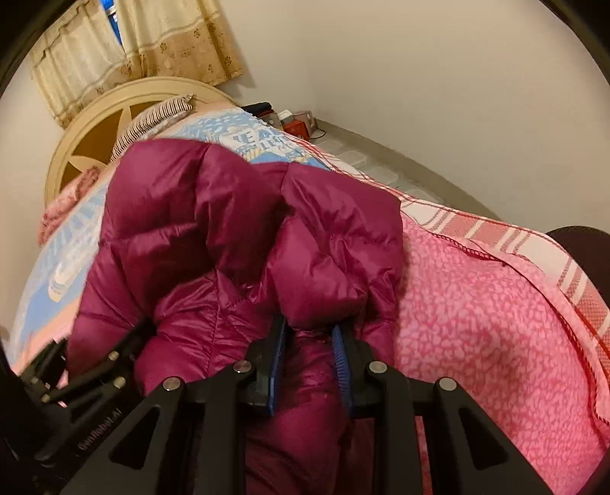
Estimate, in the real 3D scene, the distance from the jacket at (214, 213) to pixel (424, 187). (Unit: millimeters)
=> approx 1235 mm
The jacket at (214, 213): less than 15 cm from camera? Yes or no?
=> Yes.
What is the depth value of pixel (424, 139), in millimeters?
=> 883 mm, roughly.
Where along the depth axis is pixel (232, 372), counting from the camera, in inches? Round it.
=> Roughly 3 in.
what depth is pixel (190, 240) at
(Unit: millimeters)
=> 99 mm, roughly.
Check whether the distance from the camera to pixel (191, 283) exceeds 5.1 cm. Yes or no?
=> Yes.
